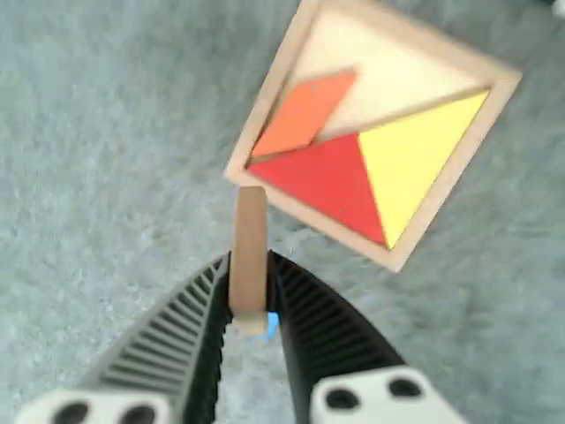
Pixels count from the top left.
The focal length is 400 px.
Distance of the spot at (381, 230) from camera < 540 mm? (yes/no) yes
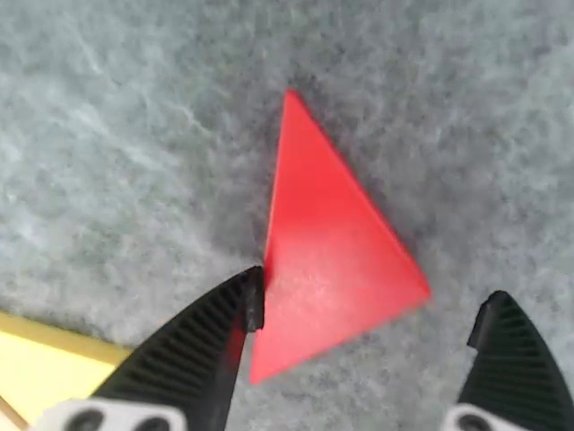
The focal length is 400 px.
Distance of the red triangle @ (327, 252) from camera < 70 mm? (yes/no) no
